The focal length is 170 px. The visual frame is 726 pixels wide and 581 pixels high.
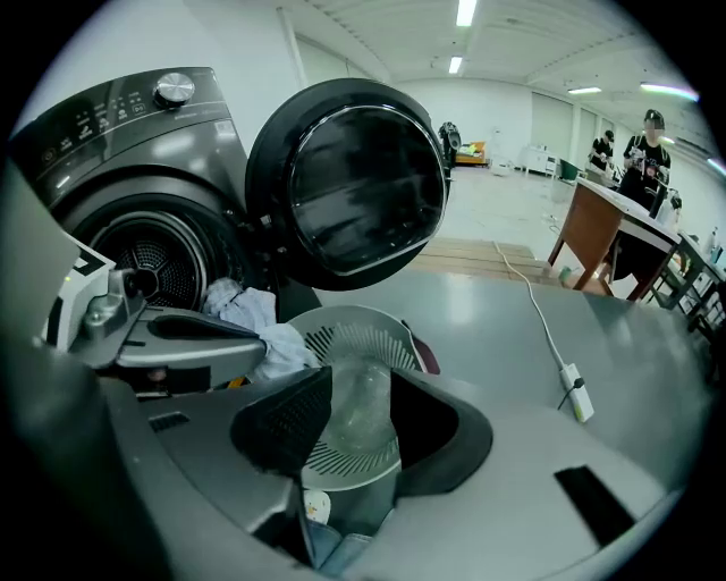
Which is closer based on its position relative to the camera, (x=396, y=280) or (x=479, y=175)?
(x=396, y=280)

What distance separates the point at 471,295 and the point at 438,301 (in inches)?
5.77

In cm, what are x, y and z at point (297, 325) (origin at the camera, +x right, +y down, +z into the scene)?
(-14.6, 8.6, 37.1)

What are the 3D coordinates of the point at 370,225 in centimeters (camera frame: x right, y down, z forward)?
(1.7, -12.8, 33.8)

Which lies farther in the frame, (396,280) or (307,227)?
(396,280)

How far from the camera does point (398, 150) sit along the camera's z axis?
269mm

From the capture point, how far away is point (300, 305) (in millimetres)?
463

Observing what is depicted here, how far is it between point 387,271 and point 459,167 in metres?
5.155

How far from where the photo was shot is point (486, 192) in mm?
2248

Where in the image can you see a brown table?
(596, 233)

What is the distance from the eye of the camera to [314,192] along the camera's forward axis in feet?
0.836

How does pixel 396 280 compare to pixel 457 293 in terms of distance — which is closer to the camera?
pixel 457 293

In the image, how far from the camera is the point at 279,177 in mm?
225

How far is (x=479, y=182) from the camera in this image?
2.649 metres

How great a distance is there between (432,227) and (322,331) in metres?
0.375

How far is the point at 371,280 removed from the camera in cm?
47.8

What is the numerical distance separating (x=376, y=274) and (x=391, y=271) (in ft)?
0.176

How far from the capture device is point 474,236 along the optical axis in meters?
1.269
